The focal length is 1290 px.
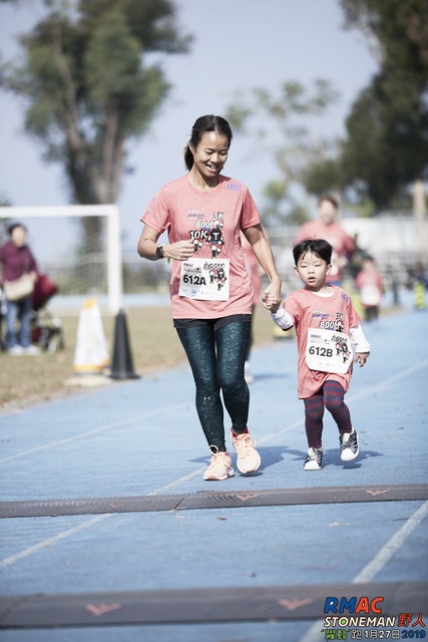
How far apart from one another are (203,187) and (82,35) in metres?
58.7

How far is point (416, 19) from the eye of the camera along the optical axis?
49.4 metres

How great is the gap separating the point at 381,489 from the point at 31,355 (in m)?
14.9

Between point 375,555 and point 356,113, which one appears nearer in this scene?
point 375,555

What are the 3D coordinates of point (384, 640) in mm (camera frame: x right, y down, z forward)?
(573, 1073, 4348)

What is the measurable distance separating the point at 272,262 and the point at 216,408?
3.10 ft

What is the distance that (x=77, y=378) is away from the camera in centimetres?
1636

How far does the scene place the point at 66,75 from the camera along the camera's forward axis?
63.8 metres

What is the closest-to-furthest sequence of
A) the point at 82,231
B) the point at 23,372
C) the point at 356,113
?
the point at 23,372 → the point at 82,231 → the point at 356,113

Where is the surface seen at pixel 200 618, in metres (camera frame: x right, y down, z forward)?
(-0.05, 1.07, 4.64)

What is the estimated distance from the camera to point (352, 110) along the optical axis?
6600 centimetres

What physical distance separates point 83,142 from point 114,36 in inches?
214

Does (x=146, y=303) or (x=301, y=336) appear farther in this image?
(x=146, y=303)

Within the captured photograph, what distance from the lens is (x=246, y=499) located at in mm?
6980

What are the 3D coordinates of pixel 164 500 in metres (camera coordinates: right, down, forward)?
(-0.27, 0.98, 7.11)

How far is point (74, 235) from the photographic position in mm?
47594

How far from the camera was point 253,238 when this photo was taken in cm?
788

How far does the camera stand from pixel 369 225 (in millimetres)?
65500

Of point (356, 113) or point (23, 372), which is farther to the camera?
point (356, 113)

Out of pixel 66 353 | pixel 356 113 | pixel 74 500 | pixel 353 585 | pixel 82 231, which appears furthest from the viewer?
pixel 356 113

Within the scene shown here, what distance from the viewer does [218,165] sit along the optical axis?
7500 mm

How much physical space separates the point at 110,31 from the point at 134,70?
222cm

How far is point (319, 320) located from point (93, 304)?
8946 millimetres
